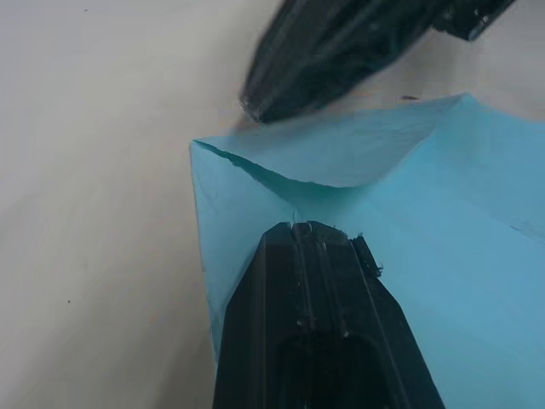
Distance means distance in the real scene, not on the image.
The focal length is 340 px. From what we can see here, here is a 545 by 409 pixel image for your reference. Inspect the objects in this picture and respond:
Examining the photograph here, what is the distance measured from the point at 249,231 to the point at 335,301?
4.0cm

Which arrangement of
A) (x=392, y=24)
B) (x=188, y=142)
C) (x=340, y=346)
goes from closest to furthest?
(x=340, y=346) → (x=392, y=24) → (x=188, y=142)

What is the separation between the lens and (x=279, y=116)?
0.308 feet

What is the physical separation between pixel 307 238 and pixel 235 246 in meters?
0.026

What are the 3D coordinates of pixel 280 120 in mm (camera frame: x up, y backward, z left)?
(24, -97, -2)

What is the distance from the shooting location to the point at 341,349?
56 millimetres

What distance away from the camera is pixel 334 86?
0.089m

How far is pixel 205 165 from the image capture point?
107mm

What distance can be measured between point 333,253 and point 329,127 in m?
0.061

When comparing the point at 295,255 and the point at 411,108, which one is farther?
the point at 411,108

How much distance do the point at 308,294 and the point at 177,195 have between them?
0.191 feet

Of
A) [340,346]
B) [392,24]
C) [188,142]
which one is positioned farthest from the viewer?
[188,142]

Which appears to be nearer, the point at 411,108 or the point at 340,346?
the point at 340,346

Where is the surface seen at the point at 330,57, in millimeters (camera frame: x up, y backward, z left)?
(36, -82, -14)

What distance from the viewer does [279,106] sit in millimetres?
91

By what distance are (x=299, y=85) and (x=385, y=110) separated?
0.172 ft

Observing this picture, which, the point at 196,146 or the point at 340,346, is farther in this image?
the point at 196,146

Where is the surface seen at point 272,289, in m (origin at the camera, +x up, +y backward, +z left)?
(-0.016, -0.062, 0.000)

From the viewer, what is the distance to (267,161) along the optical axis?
0.349ft

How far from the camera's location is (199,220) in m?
0.097

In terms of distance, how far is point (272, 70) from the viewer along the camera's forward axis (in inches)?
3.36

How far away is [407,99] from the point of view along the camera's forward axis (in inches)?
5.01

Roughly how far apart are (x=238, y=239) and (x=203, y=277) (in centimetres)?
1.4
